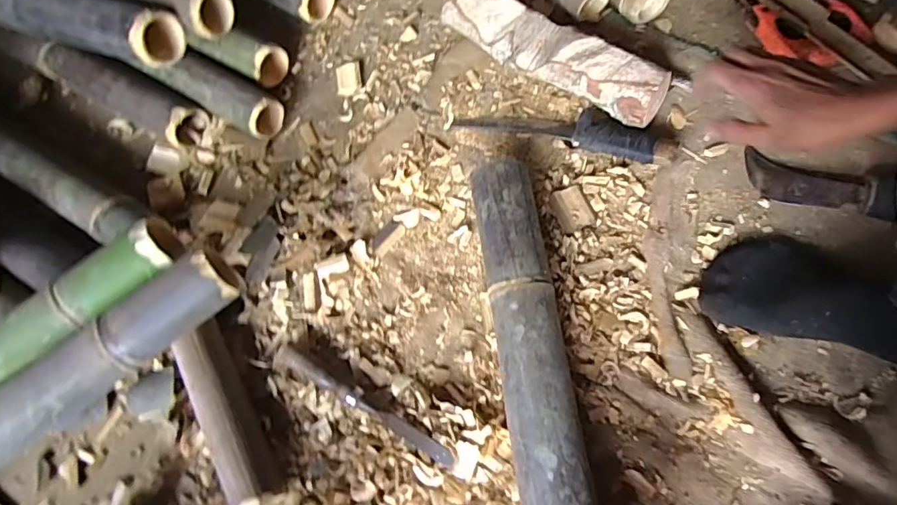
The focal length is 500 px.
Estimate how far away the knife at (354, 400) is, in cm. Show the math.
Edges: (277, 351), (454, 464)
True size parallel to the image plane ≈ 23.4 cm
Size in pixels = √((454 - 277)² + (464 - 351)²) = 210 px
Depth = focal length · true size / size in pixels = 500 · 23.4 / 210 = 55.7 cm
